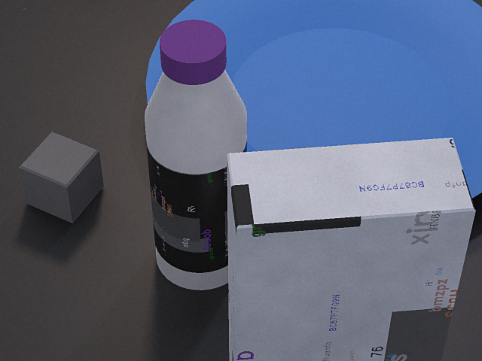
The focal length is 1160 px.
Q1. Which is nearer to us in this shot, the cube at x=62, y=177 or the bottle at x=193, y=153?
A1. the bottle

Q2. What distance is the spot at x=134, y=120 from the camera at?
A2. around 70.1 cm

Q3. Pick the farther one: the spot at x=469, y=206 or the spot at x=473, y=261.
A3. the spot at x=473, y=261

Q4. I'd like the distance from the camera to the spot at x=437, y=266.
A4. around 45.2 cm

